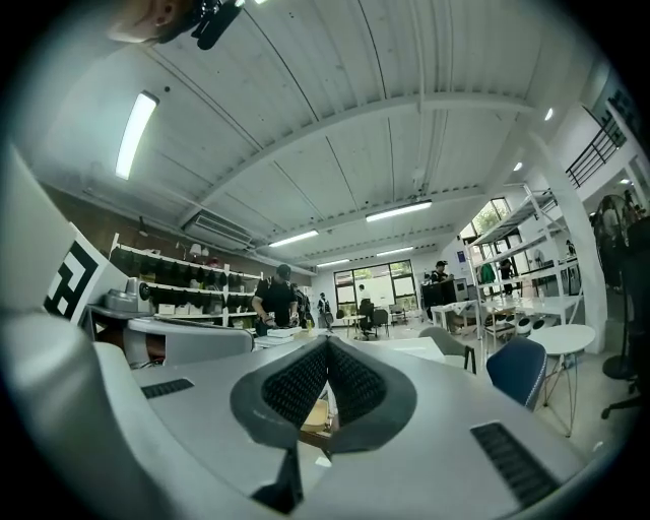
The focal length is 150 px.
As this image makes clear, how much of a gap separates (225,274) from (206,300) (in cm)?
64.1

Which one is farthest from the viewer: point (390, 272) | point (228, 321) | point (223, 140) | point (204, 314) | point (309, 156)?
point (390, 272)

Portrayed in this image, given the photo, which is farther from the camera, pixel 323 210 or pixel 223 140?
pixel 323 210

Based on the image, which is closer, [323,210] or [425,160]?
[425,160]

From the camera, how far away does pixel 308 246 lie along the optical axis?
476.4cm

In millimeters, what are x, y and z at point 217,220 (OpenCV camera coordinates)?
(-2121, -748, 2533)

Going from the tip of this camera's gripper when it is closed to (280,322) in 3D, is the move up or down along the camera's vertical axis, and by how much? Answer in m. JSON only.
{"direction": "down", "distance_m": 0.807}

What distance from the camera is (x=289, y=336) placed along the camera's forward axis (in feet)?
5.21

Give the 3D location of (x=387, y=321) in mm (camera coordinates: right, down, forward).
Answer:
(1702, 1771, 4051)

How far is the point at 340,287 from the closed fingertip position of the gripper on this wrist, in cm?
508.8

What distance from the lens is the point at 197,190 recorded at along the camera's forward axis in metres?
1.89

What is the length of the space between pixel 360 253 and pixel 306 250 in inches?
70.41

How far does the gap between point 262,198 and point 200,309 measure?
2.17m

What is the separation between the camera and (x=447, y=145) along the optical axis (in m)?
1.52

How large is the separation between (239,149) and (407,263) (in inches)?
206.70

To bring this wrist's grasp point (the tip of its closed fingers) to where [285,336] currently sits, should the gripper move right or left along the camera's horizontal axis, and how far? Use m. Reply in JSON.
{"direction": "left", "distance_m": 0.463}

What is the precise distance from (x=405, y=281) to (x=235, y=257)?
5187 mm

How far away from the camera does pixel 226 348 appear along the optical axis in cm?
10.0

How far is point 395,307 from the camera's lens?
186.62 inches

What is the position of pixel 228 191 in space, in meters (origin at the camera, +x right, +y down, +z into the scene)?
(-1.635, -1.118, 2.124)

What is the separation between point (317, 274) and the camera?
524.3cm

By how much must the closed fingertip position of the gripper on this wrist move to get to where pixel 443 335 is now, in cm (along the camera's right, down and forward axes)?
(106.4, 64.5, 101.7)

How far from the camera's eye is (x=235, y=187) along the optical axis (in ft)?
6.82

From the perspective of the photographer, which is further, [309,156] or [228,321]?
[228,321]

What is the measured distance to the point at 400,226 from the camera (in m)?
3.97

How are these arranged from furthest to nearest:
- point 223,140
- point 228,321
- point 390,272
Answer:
point 390,272
point 228,321
point 223,140

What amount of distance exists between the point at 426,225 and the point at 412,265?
4.720 feet
